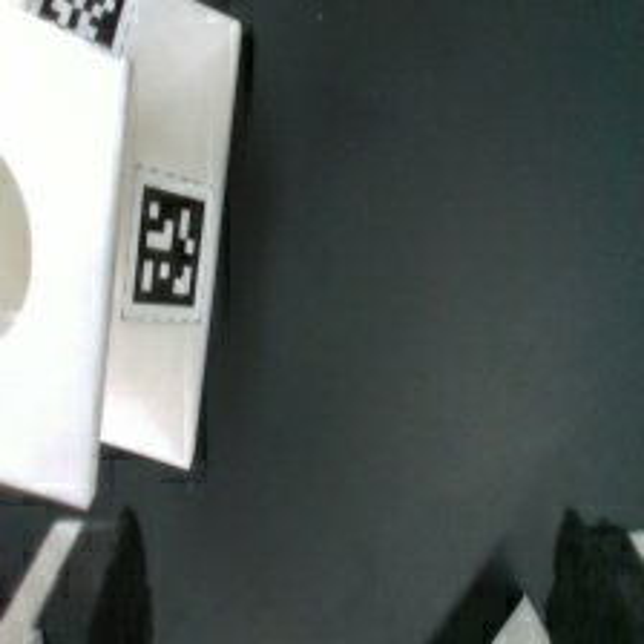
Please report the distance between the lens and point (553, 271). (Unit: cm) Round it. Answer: Depth: 17 centimetres.
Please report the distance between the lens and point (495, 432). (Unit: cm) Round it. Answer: Depth: 18 centimetres.
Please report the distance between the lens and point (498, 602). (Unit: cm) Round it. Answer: Depth: 19 centimetres.
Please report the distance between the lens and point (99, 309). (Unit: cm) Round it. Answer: Depth: 9 centimetres.
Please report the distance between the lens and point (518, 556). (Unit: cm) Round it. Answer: Depth: 19 centimetres.
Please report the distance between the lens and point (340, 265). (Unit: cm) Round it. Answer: Depth: 16 centimetres.
